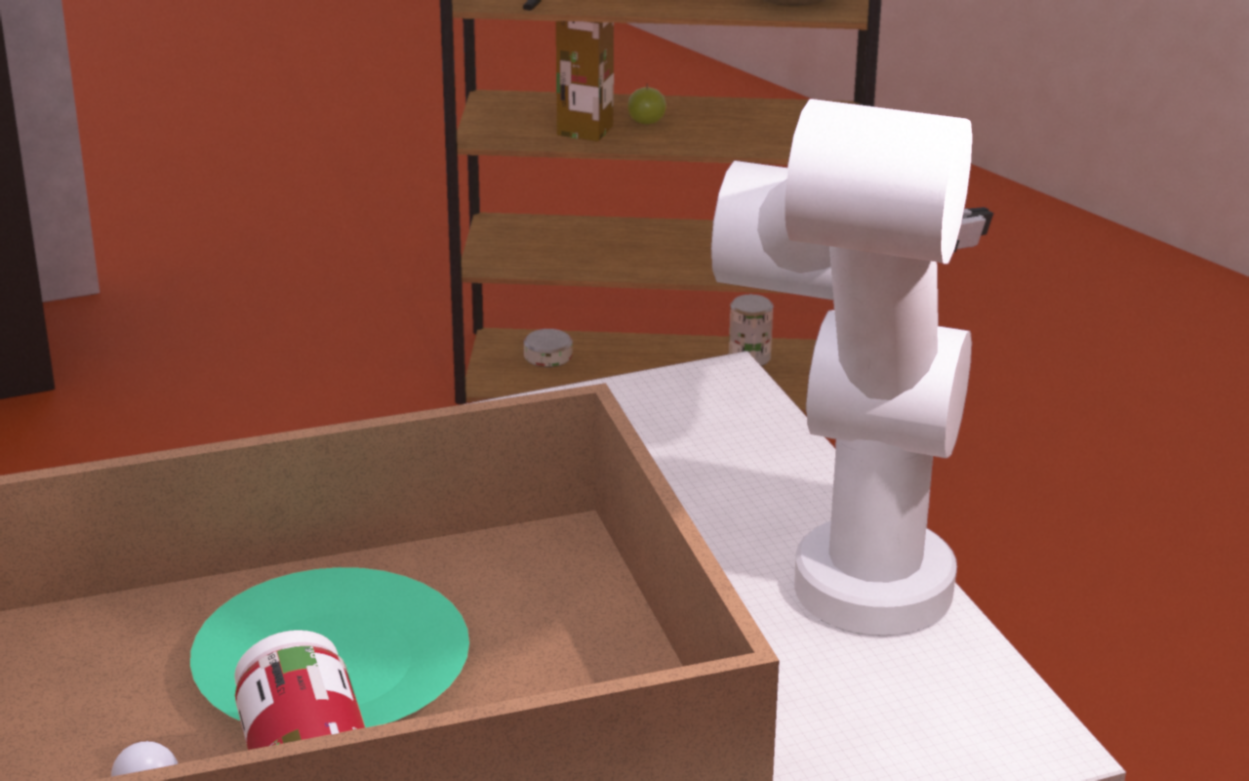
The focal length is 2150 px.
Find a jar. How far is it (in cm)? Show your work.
Pixel: (294, 690)
Endpoints: (235, 697), (348, 675)
Span in pixels = sqrt((348 - 235)^2 + (697 - 675)^2) = 115 px
Real span: about 8.0 cm
Distance from the camera = focal length * real span / span in pixels = 2150 * 8.0 / 115 = 149.6 cm
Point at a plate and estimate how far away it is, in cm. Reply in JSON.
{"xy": [366, 627], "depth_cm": 169.8}
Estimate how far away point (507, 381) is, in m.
3.718
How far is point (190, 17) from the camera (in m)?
5.277
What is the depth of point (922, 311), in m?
1.540
